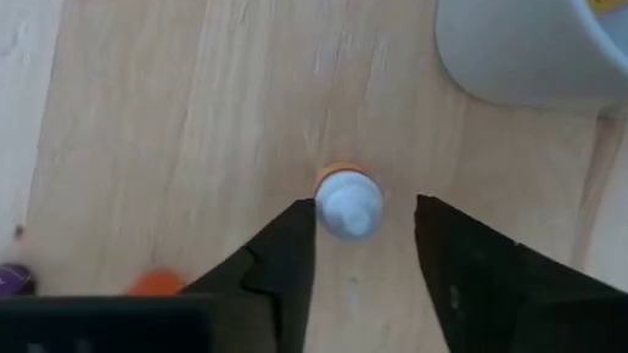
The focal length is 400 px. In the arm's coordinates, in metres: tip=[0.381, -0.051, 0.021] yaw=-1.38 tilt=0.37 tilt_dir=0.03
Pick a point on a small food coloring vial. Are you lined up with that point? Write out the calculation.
Small food coloring vial: pixel (348, 207)
Going straight down, the gripper lands at: (362, 206)
Error right in the picture: about -0.006 m
Error up in the picture: about 0.002 m
Picture right, in the arm's axes = (cos(yaw), sin(yaw)) = (cos(-1.38), sin(-1.38)) = (0.190, -0.982)
Picture up, in the arm's axes = (-sin(yaw), cos(yaw)) = (0.982, 0.190)
Move = error right * picture right + error up * picture up = -0.006 * (0.190, -0.982) + 0.002 * (0.982, 0.190) = (0.001, 0.006) m
Goal = tip + move = (0.381, -0.051) + (0.001, 0.006) = (0.382, -0.045) m
Length of the move = sqrt(0.001^2 + 0.006^2) = 0.006 m
Lined up (within 0.02 m)? 0.006 < 0.02, so yes
